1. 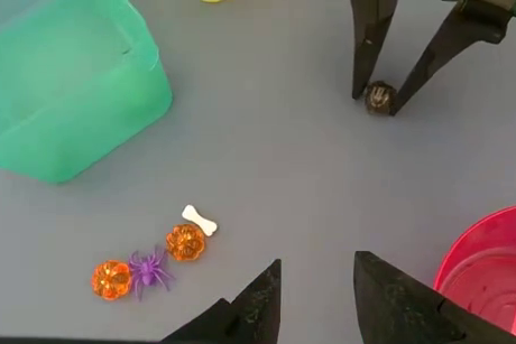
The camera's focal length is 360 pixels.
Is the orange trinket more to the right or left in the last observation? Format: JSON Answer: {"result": "left"}
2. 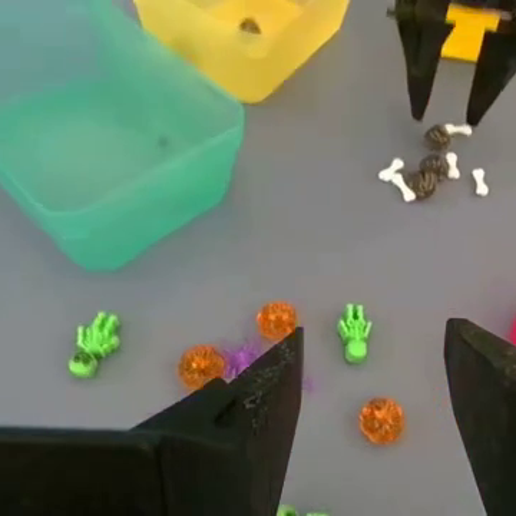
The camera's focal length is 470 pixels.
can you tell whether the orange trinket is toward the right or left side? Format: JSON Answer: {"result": "right"}
